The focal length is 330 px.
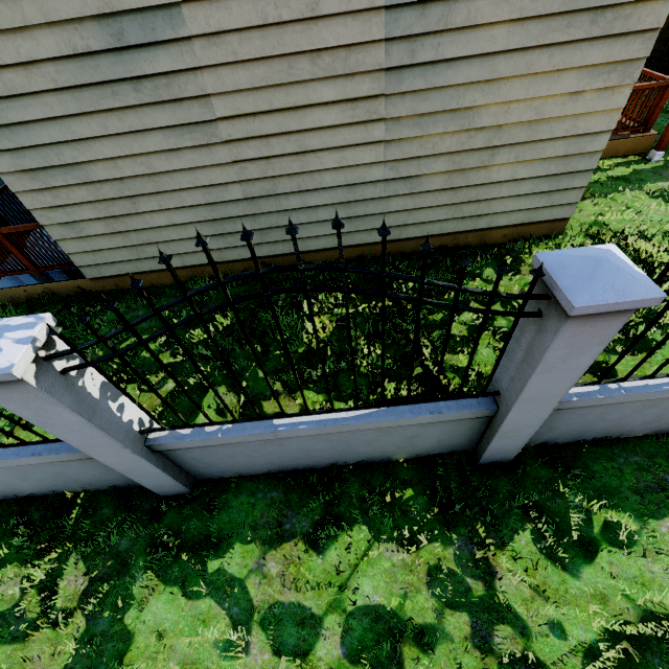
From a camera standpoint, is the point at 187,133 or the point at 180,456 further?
the point at 187,133

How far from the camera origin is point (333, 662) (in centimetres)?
258

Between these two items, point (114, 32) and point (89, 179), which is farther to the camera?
point (89, 179)

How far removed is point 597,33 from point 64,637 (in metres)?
7.82

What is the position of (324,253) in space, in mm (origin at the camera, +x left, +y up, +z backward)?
(166, 1353, -5586)

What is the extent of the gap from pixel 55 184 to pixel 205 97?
2419mm

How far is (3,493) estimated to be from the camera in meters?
3.55

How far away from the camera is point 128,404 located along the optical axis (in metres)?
2.67

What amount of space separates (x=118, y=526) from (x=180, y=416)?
5.85 feet

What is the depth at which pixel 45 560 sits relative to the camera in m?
3.18

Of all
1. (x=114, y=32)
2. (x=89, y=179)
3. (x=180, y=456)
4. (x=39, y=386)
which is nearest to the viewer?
(x=39, y=386)

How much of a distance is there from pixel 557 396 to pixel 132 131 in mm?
5259

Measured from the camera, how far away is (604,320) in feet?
5.82

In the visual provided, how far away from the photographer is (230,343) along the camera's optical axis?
472cm

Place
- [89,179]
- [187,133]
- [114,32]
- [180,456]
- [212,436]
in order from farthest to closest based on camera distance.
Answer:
1. [89,179]
2. [187,133]
3. [114,32]
4. [180,456]
5. [212,436]

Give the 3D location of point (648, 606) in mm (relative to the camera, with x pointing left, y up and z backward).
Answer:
(-2399, -2080, -2555)

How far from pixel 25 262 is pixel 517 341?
285 inches

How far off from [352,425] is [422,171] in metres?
3.69

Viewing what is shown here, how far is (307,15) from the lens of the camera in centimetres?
337

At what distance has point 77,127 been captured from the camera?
13.1 ft

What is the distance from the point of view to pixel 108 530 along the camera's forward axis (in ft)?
11.0

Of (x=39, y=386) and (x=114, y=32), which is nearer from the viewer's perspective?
(x=39, y=386)

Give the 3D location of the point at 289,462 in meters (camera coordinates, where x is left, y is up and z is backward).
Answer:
(0.46, -1.29, -3.37)
